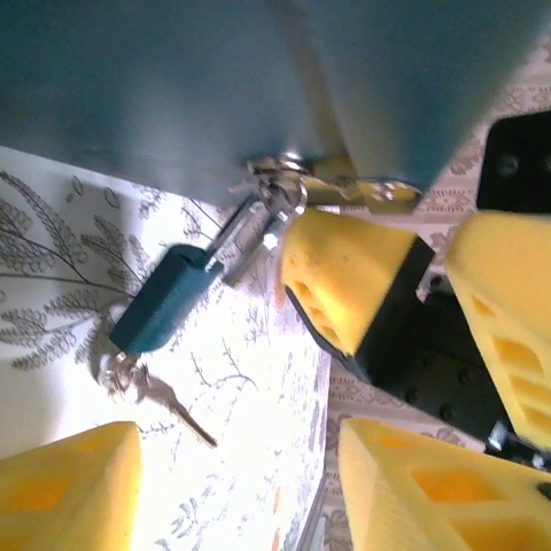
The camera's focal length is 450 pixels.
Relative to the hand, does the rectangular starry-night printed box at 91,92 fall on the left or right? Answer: left
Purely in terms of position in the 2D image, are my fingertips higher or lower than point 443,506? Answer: higher
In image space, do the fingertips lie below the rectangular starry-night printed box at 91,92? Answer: yes
